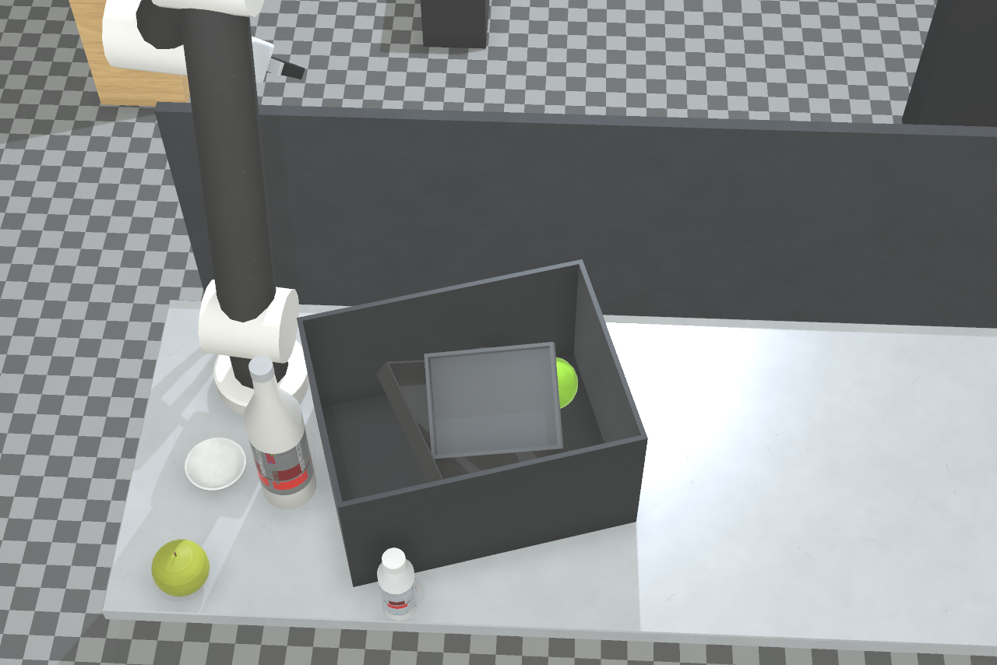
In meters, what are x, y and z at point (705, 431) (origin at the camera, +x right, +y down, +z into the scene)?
(0.299, 0.142, 2.173)

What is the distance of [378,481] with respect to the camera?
2.12m

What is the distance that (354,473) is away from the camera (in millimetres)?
2133

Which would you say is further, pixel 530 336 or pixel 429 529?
pixel 530 336

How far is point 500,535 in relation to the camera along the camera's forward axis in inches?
79.48

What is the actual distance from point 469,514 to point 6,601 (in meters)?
1.26

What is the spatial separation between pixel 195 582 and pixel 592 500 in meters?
0.54

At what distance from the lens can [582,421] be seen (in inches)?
85.84

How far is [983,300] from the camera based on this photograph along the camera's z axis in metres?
2.50

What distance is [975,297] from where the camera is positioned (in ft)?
8.20

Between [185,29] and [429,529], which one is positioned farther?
[429,529]

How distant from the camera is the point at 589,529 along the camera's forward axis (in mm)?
2070

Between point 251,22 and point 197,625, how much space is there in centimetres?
161.6

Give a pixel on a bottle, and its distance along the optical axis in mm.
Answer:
(278, 440), 1956 mm

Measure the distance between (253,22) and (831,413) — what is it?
208.0 cm

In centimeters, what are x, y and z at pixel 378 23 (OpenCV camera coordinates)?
(-29.8, -76.4, 371.9)

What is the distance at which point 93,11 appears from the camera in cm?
331.9

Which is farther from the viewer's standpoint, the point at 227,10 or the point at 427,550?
the point at 427,550
